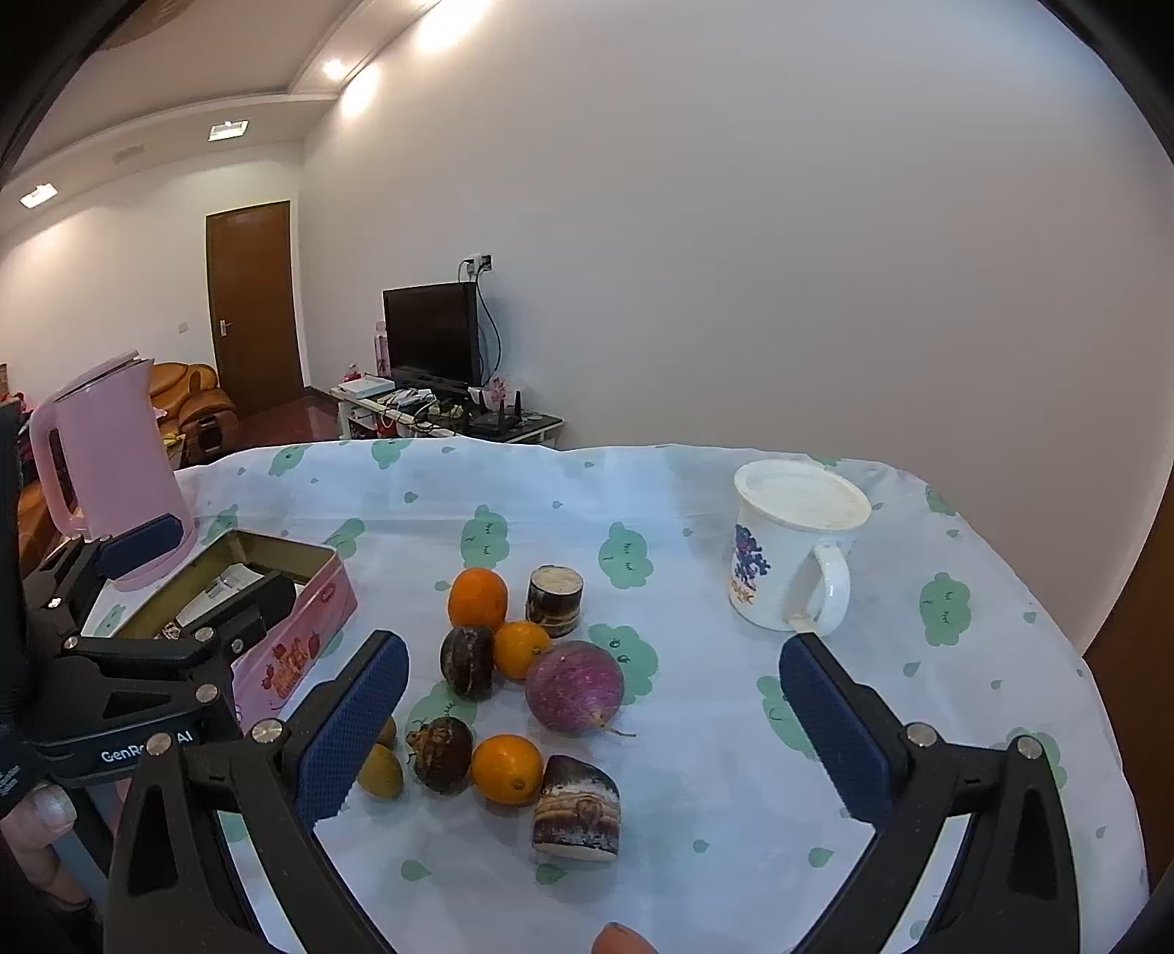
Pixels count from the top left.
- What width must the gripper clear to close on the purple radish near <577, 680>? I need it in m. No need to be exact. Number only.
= 0.05
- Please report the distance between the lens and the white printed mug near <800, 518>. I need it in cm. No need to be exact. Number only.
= 25
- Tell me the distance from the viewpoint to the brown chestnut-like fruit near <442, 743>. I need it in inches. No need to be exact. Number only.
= 7
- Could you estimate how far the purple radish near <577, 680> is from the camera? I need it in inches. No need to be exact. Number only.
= 8
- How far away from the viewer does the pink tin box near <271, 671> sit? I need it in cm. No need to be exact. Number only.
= 21
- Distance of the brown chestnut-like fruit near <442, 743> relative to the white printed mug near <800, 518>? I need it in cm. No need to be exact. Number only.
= 23
